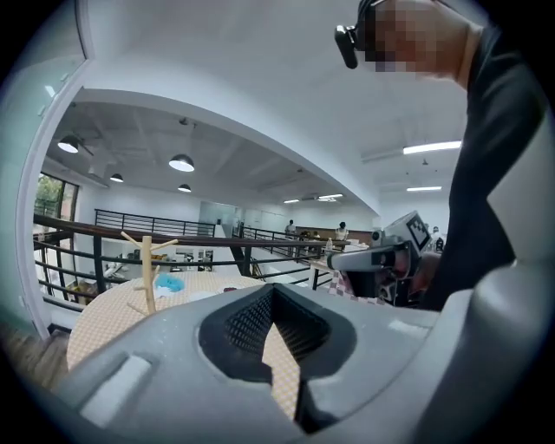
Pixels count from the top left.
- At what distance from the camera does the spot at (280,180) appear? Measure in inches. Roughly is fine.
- 236 inches
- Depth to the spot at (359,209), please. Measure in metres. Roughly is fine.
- 5.13 metres
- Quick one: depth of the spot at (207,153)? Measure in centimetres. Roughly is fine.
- 419 centimetres
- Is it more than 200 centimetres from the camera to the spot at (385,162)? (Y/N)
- Y
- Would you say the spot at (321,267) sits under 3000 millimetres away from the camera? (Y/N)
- Y
